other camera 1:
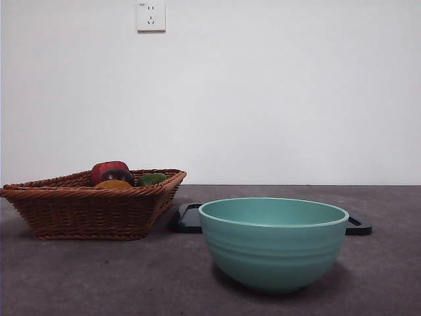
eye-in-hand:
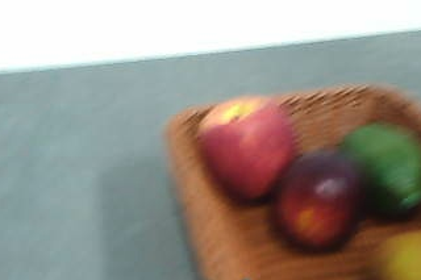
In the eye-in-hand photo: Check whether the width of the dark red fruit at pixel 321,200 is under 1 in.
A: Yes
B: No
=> B
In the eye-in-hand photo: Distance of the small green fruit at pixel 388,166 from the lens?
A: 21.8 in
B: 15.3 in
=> B
